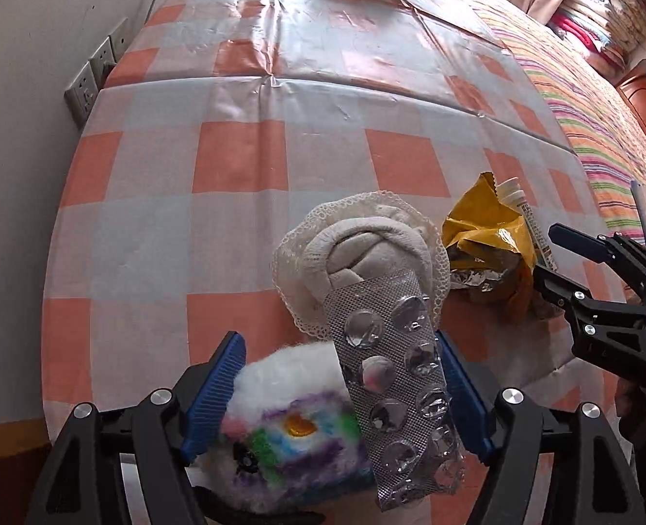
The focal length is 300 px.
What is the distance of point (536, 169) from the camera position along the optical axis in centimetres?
24.3

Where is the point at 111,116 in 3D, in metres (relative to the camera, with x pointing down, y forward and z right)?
(-0.104, 0.155, -0.153)

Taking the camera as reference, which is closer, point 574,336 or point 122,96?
point 574,336

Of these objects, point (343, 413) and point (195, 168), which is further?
point (195, 168)

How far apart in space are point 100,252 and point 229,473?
0.417 ft

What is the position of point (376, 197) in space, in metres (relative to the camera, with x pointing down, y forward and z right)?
(-0.030, 0.133, 0.024)

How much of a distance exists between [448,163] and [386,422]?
0.630ft

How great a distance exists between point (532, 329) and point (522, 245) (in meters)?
0.083

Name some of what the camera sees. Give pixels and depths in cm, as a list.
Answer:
- blister pack (394, 379): 8.4 cm
- fluffy toy (293, 422): 8.7 cm

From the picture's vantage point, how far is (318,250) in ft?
0.396

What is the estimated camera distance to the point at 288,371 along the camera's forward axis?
0.099 m

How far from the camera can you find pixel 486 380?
0.250 ft

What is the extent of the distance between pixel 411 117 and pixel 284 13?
193mm

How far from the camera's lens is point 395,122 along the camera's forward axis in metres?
0.208

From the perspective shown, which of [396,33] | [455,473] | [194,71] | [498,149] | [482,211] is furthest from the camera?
[396,33]

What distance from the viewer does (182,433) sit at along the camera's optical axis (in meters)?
0.063

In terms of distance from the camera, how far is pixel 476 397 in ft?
0.230

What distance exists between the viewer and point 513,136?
250mm
